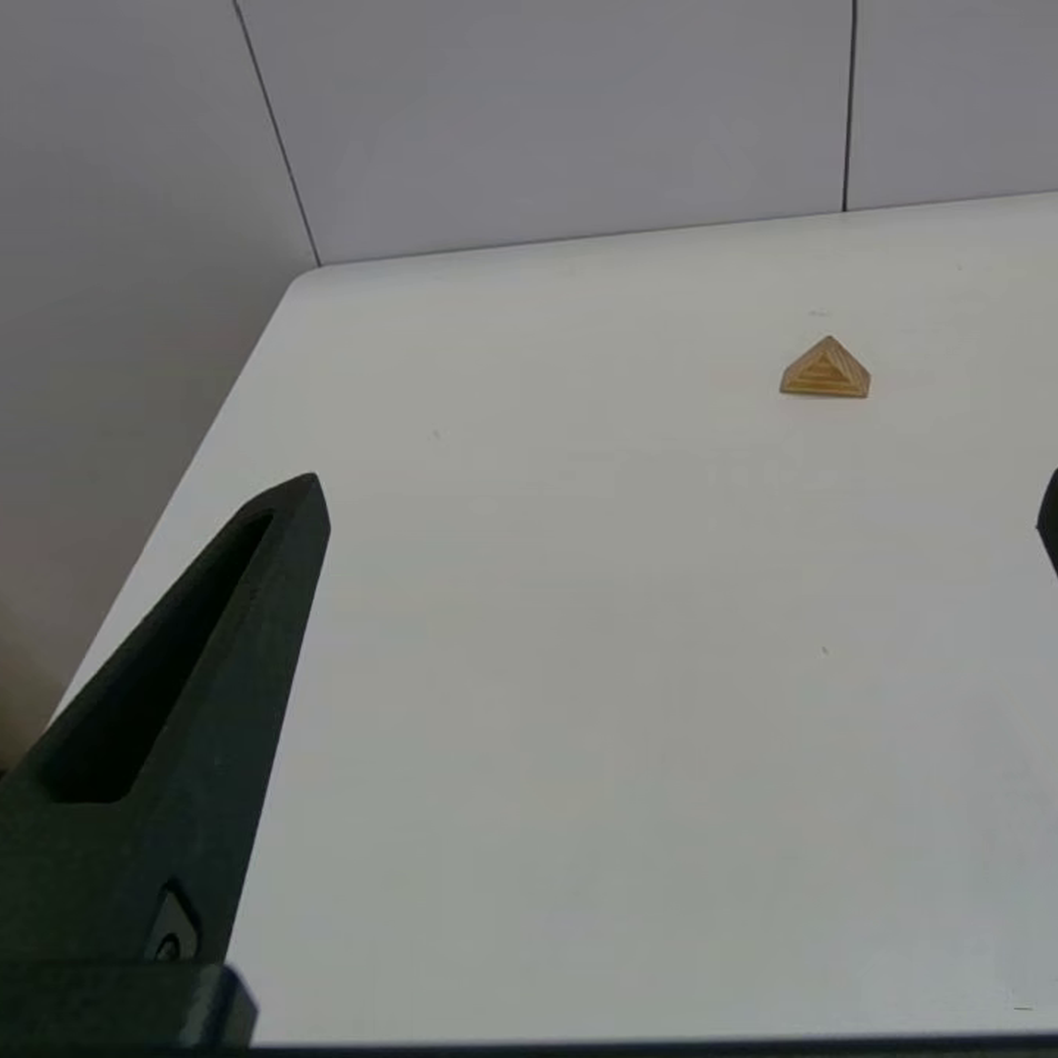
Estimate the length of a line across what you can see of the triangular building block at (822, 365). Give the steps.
Real size ≈ 4.1 cm
Opposite edges: (791, 363), (866, 369)
Apparent size = √((866 − 791)² + (369 − 363)²) = 75 px
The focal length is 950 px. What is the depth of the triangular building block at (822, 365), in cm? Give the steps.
Distance = focal length × real size ÷ apparent size = 950 × 4.1 ÷ 75 = 51.9 cm
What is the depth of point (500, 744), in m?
0.362
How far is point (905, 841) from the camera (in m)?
0.316
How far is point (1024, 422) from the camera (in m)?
0.487
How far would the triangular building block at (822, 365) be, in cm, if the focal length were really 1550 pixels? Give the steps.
Distance = focal length × real size ÷ apparent size = 1550 × 4.1 ÷ 75 = 84.7 cm
